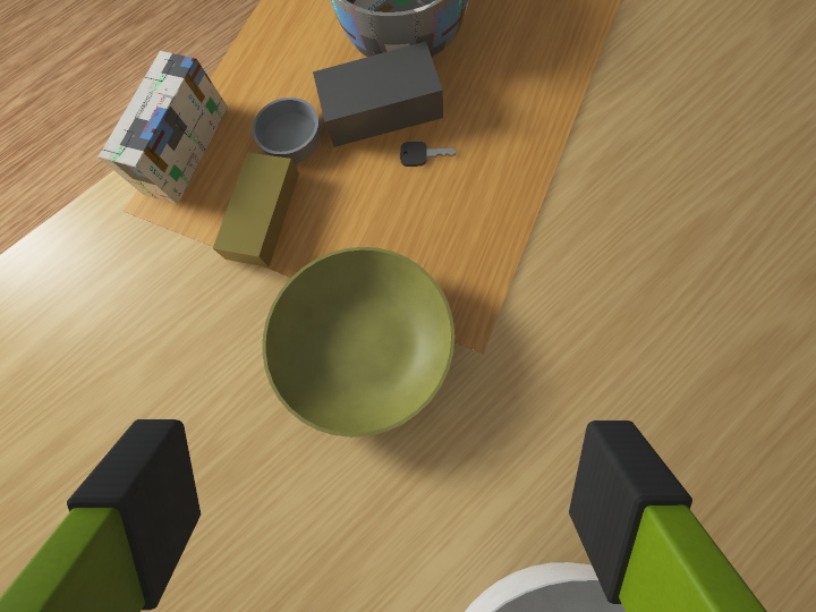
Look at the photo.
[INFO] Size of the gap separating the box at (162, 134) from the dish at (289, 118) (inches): 2.0
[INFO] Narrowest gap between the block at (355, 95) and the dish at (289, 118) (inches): 0.3
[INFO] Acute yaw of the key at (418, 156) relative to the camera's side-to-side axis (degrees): 1
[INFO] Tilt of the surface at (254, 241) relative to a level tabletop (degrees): 0
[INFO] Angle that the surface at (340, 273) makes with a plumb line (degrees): 47
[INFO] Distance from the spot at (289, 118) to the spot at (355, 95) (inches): 3.4
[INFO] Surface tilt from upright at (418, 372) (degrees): 56
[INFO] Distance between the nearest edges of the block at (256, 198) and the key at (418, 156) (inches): 4.1
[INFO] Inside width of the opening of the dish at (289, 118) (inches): 2.5
